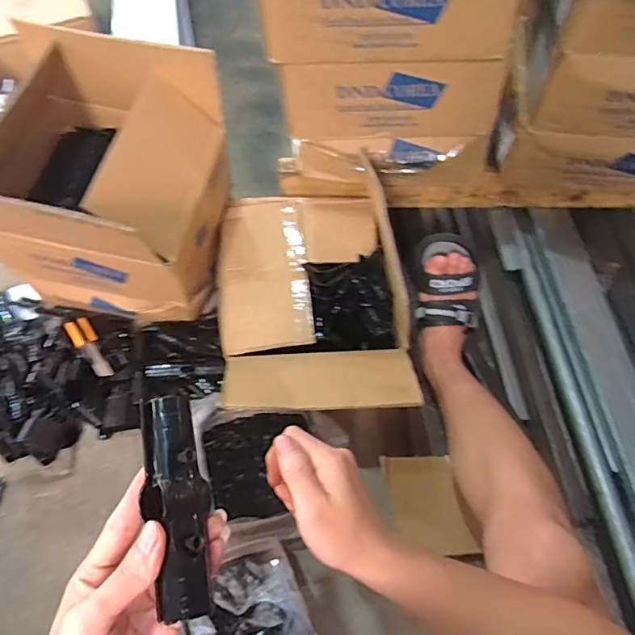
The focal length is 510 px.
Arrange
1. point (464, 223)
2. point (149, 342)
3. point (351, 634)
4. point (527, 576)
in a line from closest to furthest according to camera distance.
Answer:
point (527, 576) < point (351, 634) < point (149, 342) < point (464, 223)

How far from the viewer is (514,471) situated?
584 millimetres

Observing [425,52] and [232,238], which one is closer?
[425,52]

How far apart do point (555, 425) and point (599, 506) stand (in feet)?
0.425

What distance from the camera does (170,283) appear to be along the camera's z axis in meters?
0.767

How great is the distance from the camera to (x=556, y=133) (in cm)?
77.9

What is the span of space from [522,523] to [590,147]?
58.4 cm

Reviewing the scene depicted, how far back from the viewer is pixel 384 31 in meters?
0.628

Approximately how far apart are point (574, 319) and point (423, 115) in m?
0.431

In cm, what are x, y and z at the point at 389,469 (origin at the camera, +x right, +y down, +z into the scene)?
(10.5, 22.1, 74.0)

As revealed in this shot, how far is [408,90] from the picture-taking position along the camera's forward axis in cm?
70.9

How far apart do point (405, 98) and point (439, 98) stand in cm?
4.9

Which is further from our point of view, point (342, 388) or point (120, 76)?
point (120, 76)

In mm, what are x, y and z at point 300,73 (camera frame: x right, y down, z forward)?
(-24, -337, 705)

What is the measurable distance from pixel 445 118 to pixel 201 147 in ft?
1.210

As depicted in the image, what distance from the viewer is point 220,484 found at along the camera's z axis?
75.5 centimetres

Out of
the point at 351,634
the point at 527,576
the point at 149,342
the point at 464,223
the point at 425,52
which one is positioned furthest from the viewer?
the point at 464,223

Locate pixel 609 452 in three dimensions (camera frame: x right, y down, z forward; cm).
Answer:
(44.2, 20.5, 77.1)

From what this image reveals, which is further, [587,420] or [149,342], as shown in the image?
[149,342]

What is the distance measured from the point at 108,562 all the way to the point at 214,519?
0.069 meters

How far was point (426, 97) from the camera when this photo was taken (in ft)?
2.358

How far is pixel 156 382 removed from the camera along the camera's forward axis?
0.848 metres

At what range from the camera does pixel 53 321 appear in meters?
0.925
